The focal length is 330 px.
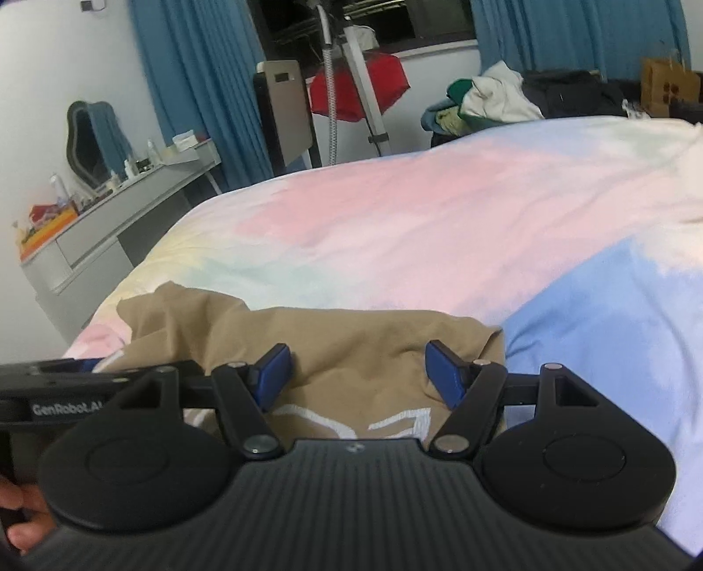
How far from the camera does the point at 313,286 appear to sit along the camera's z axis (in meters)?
0.305

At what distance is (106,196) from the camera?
3.388 ft

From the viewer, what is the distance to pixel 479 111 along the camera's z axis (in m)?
0.966

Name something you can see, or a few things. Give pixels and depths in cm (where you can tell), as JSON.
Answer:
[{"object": "grey dresser", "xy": [110, 229], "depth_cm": 99.9}, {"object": "garment", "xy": [352, 334]}]

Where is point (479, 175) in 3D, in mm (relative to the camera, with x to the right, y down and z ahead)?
(151, -121, 374)

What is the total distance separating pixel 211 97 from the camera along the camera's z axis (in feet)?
4.959

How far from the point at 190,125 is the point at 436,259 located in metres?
1.944

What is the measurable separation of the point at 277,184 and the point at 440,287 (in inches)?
14.61

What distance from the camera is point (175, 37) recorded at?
4.286 ft

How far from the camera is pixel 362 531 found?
0.128ft

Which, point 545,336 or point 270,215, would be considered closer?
point 545,336

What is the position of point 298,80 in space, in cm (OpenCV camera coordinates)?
(-21.9, -71.1, 103.9)

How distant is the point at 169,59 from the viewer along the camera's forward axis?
139.9 centimetres

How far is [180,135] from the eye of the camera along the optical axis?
1.539 m

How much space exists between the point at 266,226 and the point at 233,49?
60.98 inches

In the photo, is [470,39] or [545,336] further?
[470,39]

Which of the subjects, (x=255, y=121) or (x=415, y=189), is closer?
(x=415, y=189)

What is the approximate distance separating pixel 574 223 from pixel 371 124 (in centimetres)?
88.1
